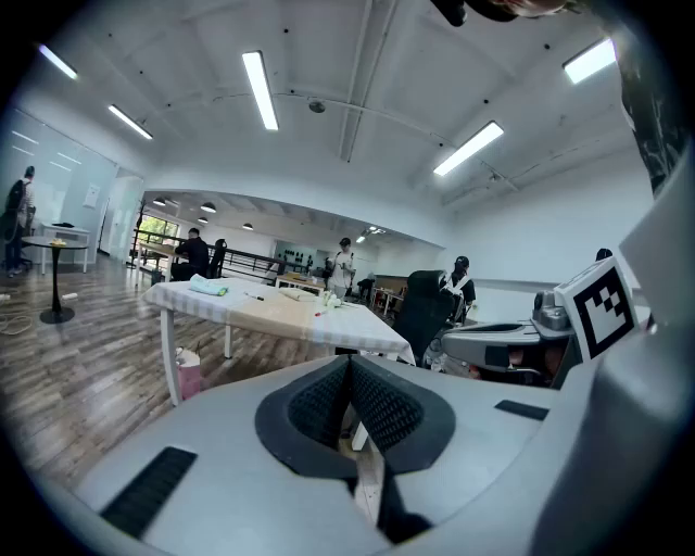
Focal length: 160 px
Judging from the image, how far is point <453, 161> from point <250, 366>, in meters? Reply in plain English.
The real-world distance between point <453, 161> and point <250, 366> is approximately 3.49m.
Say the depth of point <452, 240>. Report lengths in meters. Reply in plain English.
Relative to the camera, point <452, 240> sits at a depth of 3.59m.
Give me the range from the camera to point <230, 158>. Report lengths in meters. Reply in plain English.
The z-distance from the camera to point <230, 158> is 2.82m.
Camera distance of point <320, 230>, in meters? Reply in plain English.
The estimated depth of point <320, 230> from the camera is 5.48m.
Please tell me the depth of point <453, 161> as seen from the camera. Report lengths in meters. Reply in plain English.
From the lens, point <453, 161> is about 1.79m away.
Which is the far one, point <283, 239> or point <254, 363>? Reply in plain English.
Comparing how far point <283, 239> and point <254, 363> are from the camera, the farther is point <283, 239>.
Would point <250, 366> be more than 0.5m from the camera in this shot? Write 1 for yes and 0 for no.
1
